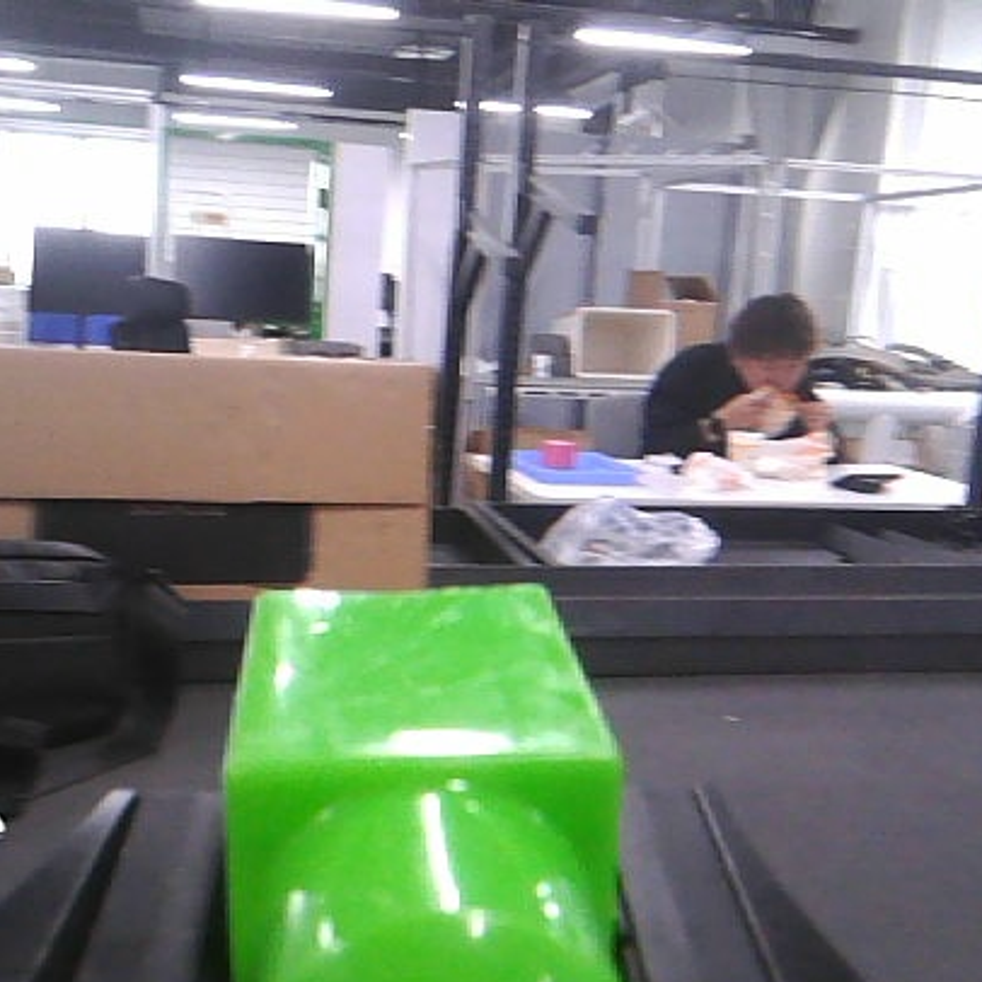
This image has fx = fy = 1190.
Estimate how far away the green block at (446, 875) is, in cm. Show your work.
True span ≈ 3.0 cm
Edge pixels: (228, 882), (620, 870)
Span in pixels = √((620 − 228)² + (882 − 870)²) = 392 px
Distance = focal length × true span / span in pixels = 1190 × 3.0 / 392 = 9.1 cm
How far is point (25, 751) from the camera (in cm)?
77.5
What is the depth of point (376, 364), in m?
1.047
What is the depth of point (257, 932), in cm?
9.0
